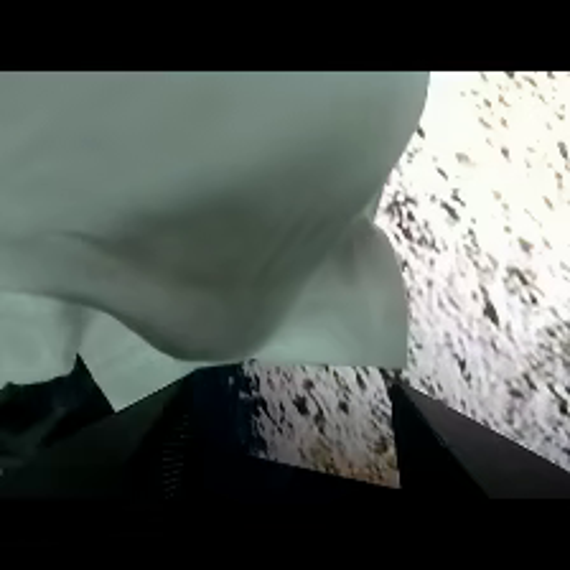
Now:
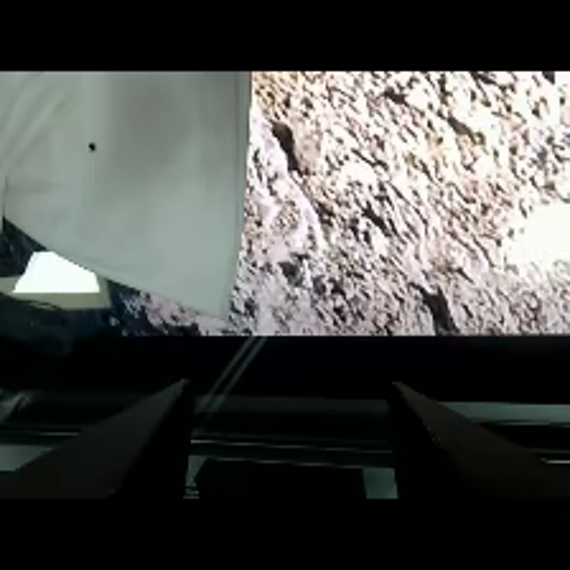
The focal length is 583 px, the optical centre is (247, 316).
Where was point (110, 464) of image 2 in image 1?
on the gripper
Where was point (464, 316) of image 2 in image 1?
out of view
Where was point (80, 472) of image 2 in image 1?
on the gripper
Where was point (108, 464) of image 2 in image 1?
on the gripper
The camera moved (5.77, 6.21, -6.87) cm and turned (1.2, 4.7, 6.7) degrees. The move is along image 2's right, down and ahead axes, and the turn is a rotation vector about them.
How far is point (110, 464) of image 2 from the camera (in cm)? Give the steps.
Same point in image 1: it moves with the camera, so can't triangulate
Estimated depth ≈ 12.2 cm
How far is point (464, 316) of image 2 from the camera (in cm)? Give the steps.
Same point in image 1: out of view, so can't triangulate
Estimated depth ≈ 26.8 cm
